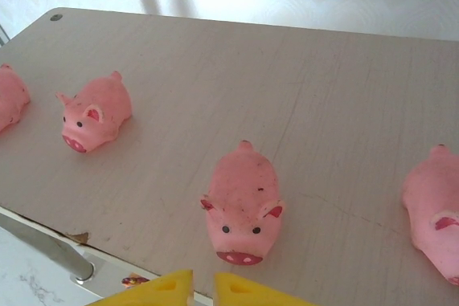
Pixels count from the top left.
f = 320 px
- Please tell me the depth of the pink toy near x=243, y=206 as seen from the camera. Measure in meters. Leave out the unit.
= 0.120
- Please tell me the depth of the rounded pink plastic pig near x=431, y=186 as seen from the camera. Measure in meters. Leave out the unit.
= 0.115
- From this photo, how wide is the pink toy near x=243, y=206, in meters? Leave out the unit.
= 0.031
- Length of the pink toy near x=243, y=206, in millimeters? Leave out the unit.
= 46
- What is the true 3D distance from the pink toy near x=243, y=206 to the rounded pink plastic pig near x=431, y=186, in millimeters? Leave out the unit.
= 69
